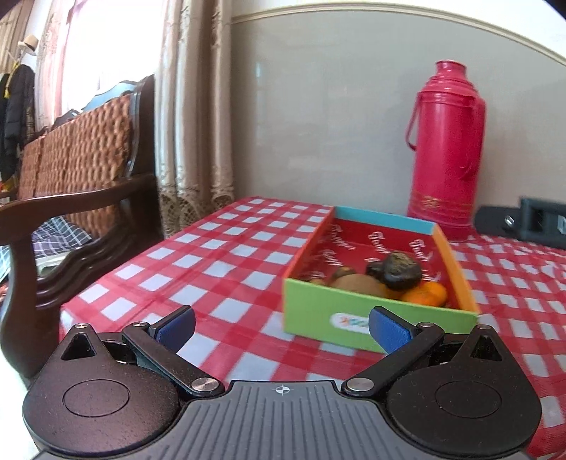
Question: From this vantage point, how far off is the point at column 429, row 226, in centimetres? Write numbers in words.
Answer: thirty-seven centimetres

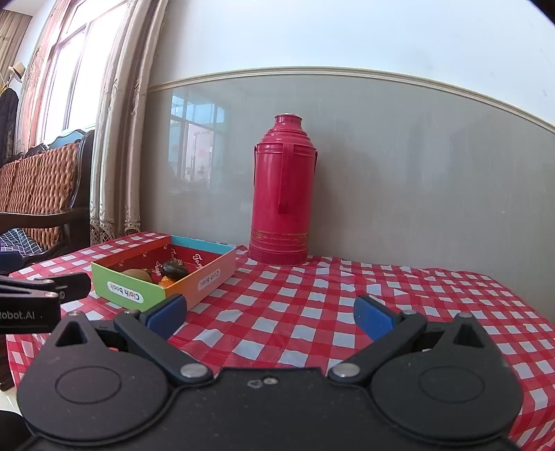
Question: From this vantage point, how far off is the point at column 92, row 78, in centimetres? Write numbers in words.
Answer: one hundred two centimetres

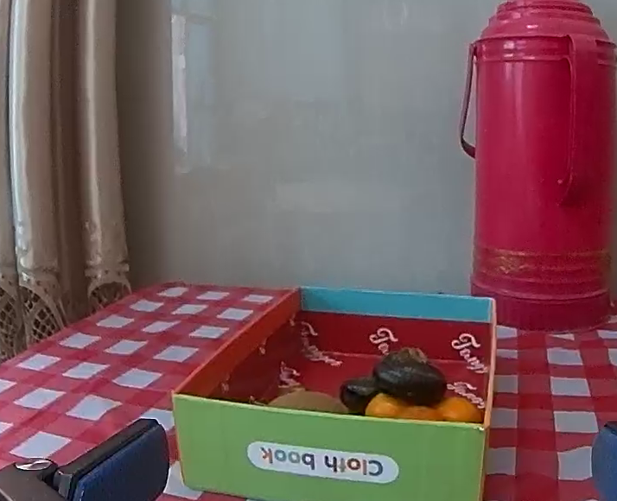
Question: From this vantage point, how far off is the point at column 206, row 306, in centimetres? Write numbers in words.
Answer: seventy-three centimetres

